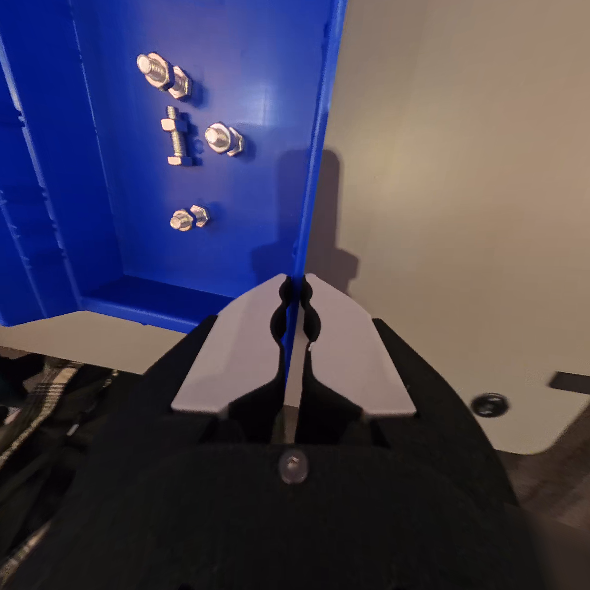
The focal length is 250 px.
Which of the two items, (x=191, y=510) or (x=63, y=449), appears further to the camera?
(x=63, y=449)

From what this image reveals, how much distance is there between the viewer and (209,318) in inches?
3.69

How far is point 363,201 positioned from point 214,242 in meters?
0.14

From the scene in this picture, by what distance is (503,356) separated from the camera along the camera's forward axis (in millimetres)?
231

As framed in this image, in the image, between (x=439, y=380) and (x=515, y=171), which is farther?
(x=515, y=171)

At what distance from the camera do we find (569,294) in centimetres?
19.7

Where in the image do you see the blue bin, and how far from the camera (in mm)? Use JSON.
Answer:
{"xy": [281, 159], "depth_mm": 189}

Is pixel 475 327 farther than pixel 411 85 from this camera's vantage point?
Yes

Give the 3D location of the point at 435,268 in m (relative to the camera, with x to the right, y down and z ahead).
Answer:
(0.118, -0.022, 0.208)

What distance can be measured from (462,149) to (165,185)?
231 millimetres

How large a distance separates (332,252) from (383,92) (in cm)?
11.4

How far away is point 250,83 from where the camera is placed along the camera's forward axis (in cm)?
17.4

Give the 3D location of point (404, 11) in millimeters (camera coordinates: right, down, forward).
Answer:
(65, -168, 147)

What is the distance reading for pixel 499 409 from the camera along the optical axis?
25.7 cm

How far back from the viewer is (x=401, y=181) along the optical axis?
7.28 inches

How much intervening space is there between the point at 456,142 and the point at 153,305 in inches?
10.60

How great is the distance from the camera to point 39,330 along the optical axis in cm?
33.5

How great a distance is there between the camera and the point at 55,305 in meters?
0.20
